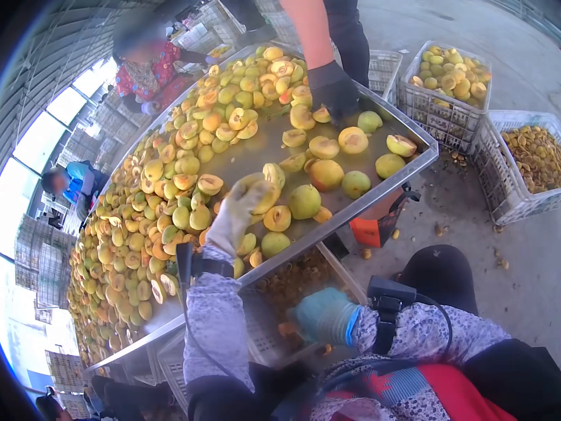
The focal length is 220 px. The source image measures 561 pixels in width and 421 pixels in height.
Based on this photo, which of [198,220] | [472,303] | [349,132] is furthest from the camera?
[198,220]

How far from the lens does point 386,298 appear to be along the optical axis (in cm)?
24.3

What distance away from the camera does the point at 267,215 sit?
438 mm

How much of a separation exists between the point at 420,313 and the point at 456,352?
84mm

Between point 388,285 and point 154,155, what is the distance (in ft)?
3.608

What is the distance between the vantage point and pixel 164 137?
92.6 cm

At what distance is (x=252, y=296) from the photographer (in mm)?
786

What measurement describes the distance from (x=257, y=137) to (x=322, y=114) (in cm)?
23.4

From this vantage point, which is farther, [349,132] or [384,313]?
[349,132]

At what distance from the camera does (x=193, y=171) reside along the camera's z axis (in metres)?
0.643

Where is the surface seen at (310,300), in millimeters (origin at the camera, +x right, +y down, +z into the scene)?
(44, 139, 313)

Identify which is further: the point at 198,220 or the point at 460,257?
the point at 198,220

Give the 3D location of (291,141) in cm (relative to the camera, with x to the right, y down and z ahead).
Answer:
(2.5, -16.4, 49.7)

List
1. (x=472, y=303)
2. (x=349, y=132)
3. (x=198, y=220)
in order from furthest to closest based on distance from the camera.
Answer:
1. (x=198, y=220)
2. (x=349, y=132)
3. (x=472, y=303)

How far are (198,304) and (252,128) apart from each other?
1.523 feet

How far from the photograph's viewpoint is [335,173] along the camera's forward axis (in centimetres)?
41.5

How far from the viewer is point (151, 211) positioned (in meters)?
0.641

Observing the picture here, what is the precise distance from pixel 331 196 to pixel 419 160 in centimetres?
18.9

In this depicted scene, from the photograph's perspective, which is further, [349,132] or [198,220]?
[198,220]

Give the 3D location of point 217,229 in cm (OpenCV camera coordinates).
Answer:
(-10.6, 3.0, 35.0)

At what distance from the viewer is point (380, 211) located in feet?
2.299

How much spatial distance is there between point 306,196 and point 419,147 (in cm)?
25.8

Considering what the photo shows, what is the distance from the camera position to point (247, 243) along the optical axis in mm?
423
